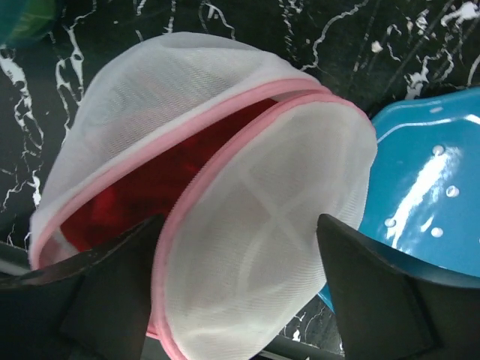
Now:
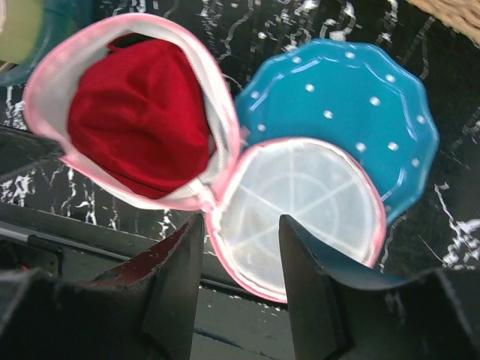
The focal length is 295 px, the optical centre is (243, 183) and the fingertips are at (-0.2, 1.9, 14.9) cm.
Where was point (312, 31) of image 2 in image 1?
[458, 58]
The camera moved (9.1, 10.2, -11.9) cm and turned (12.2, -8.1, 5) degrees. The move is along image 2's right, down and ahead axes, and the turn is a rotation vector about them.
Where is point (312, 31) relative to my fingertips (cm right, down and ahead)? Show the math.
Same point in image 1: (458, 58)
Lens distortion: small
Without the rotation = (458, 58) rotated by (-12.2, 8.1, -5) degrees = (499, 97)
Disparity in x = 499 - 312 = 187 px
Pixels from centre = 499 - 243 = 256 px
Depth = (focal length * move right - pixels from centre * move ahead) / disparity = (295 * 9.1 - 256 * (-11.9)) / 187 = (2684.5 - (-3046.4)) / 187 = 5730.9 / 187 = 30.6 cm
Right of the camera ~ 7.3 cm
Down from the camera ~ -15.9 cm
Offset = (right, down, depth) - fingertips = (7.3, -15.9, 30.6) - (-0.2, 1.9, 14.9) = (7.5, -17.8, 15.7) cm
Is that point where the fingertips would close? no
